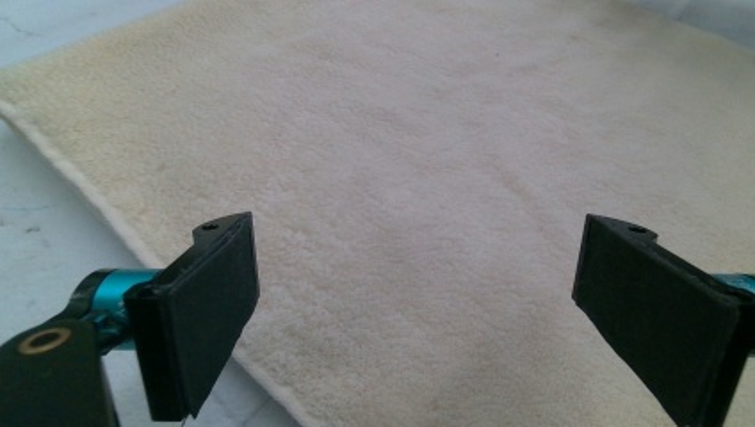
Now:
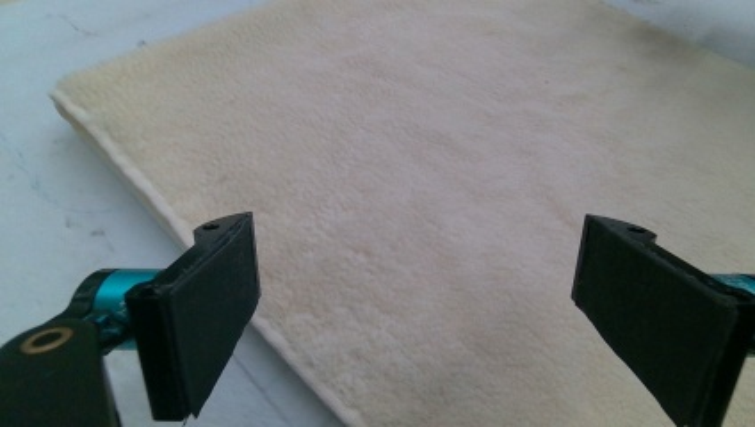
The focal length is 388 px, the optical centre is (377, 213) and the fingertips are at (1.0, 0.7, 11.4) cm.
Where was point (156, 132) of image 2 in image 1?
[90, 124]
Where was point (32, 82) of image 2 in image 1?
out of view
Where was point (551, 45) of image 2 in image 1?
[503, 19]
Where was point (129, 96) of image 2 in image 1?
[61, 90]
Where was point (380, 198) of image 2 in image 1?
[321, 176]
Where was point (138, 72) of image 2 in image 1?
[71, 65]
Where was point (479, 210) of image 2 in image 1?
[423, 183]
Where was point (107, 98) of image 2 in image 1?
[37, 92]
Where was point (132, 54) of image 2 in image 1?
[66, 48]
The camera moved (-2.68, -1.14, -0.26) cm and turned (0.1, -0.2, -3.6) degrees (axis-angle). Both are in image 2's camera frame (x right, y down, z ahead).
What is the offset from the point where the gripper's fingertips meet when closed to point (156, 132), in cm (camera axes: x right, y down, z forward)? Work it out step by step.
In image 1: (90, 124)
Lens distortion: small
With the camera's turn undone = (90, 124) rotated by (-0.1, 0.2, 3.6) degrees = (98, 107)
Shift in x = 98 - 156 = -58 px
Pixels from centre = 98 - 377 = -279 px
Depth = (focal length * move right - pixels from centre * move ahead) / shift = (388 * (-2.68) - (-279) * (-0.26)) / (-58) = (-1039.84 - 72.54) / (-58) = -1112.38 / (-58) = 19.2 cm
Right of the camera = (x - centre x) * depth / focal length = (156 - 377) * 19.2 / 388 = -10.9 cm
Down from the camera = (y - centre y) * depth / focal length = (132 - 213) * 19.2 / 388 = -4.0 cm
From the fingertips = (right, down, depth) - fingertips = (-10.9, -4.0, 19.2) - (1.0, 0.7, 11.4) = (-11.9, -4.7, 7.8) cm
Would closing now pinch that exact spot? no
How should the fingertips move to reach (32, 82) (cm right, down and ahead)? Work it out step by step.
In image 1: out of view, so can't triangulate
Depth by eye ≈ 21.4 cm
Right of the camera ≈ -19.2 cm
Down from the camera ≈ -7.3 cm
From the fingertips = (right, down, depth) - fingertips = (-19.2, -7.3, 21.4) - (1.0, 0.7, 11.4) = (-20.2, -8.0, 10.0) cm
Would closing now pinch that exact spot? no
